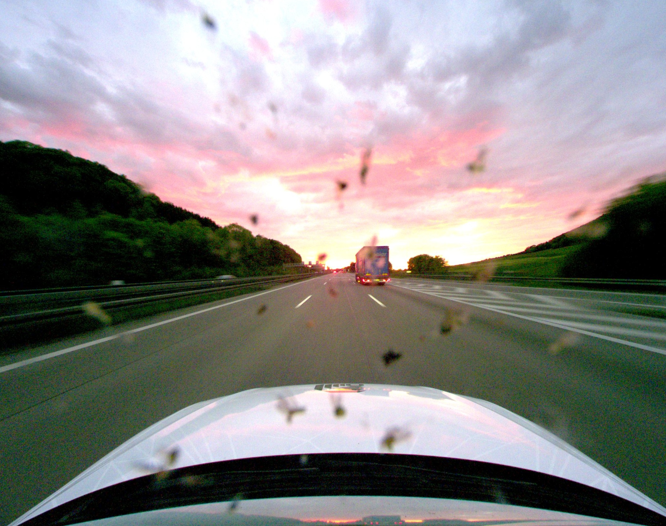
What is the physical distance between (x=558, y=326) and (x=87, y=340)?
37.8 ft

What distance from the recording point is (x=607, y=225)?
21573 mm

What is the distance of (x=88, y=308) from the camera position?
27.3 feet

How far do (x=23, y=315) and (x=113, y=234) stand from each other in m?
57.4

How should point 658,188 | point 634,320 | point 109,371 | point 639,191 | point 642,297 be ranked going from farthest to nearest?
1. point 639,191
2. point 658,188
3. point 642,297
4. point 634,320
5. point 109,371

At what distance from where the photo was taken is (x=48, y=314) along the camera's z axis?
721 centimetres

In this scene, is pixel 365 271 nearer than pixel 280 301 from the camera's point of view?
No

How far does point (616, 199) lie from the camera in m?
21.7

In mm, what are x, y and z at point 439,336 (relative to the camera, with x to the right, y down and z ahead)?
(2375, 1627, 6732)

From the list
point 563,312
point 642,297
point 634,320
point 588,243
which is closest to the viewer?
point 634,320

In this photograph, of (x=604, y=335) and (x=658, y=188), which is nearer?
(x=604, y=335)

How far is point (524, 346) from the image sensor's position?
18.8ft

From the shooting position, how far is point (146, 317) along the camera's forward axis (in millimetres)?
10869

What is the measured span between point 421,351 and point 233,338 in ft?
13.8

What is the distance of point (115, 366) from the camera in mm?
5062

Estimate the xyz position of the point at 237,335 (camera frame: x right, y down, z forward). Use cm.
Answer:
(-232, 174, 731)

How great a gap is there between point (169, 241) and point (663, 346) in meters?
73.5

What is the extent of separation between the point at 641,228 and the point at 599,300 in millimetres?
11901

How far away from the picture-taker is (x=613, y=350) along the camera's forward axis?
212 inches

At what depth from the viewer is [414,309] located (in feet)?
37.5

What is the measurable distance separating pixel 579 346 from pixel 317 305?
9445 mm

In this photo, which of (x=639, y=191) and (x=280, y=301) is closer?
(x=280, y=301)

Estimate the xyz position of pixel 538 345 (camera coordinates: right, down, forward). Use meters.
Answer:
(3.95, 1.57, 5.76)
